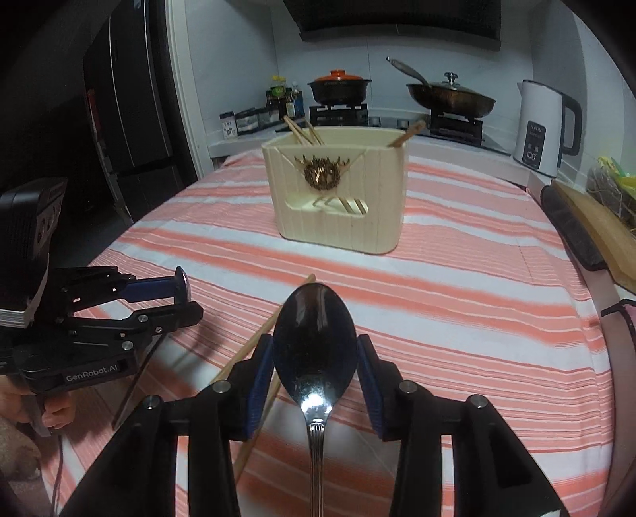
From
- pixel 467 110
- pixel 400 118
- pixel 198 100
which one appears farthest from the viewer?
pixel 400 118

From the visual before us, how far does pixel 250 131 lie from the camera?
0.761 m

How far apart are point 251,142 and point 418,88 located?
0.533 metres

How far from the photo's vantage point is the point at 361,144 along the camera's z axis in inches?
11.38

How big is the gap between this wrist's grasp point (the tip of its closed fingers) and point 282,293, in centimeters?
11.1

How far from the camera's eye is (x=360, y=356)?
0.351 ft

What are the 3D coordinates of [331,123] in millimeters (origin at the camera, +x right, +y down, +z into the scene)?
(59, -502, 700)

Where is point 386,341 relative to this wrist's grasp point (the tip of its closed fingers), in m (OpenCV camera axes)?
(0.057, 0.016, 0.055)

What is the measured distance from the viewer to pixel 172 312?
0.441 ft

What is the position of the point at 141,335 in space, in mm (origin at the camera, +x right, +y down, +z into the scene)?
(-101, 35, 114)

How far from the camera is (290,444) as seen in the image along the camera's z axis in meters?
0.133

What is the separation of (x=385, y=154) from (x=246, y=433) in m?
0.218

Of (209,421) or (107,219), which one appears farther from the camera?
(107,219)

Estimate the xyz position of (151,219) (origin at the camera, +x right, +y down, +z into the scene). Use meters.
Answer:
(-0.345, -0.119, 0.426)

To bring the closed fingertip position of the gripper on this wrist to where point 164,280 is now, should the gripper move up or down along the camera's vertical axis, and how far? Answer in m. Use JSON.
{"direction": "up", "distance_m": 0.032}

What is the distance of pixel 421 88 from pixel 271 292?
2.328 ft

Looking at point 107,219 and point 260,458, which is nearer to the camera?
point 260,458

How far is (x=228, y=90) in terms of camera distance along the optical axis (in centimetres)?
69.8

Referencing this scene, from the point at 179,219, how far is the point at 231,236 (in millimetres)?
158

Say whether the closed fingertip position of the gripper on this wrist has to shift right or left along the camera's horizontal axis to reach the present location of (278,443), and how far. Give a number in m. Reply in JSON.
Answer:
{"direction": "left", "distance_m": 0.024}

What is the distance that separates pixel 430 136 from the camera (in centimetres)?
51.3

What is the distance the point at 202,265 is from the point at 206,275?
0.080ft

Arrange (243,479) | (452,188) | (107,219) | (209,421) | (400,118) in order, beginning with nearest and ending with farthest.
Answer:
(209,421) < (243,479) < (452,188) < (400,118) < (107,219)

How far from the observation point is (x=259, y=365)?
3.71 inches

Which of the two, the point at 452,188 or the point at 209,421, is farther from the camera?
the point at 452,188

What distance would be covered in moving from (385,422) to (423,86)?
773 millimetres

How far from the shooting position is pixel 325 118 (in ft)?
2.355
